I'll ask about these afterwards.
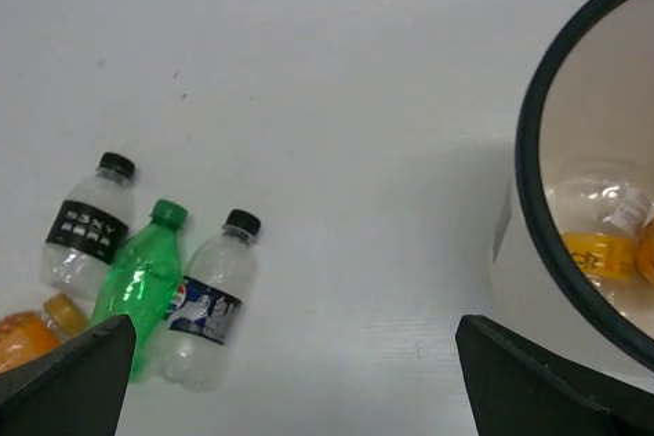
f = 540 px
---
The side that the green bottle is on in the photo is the left.
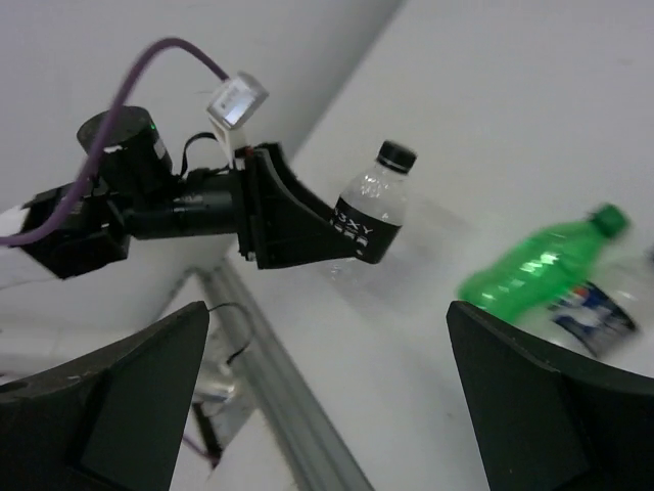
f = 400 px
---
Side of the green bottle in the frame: right.
